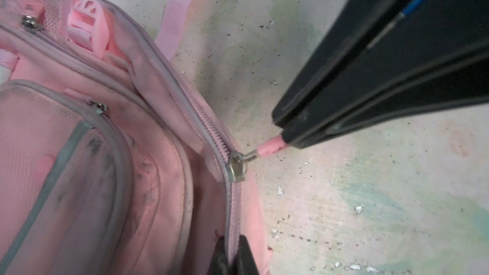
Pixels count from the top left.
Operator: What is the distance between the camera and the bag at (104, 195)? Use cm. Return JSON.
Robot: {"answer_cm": 10.1}
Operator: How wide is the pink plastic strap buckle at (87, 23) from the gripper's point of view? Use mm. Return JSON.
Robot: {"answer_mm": 35}
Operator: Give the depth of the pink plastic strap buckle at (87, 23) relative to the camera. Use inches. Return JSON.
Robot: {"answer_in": 5.8}
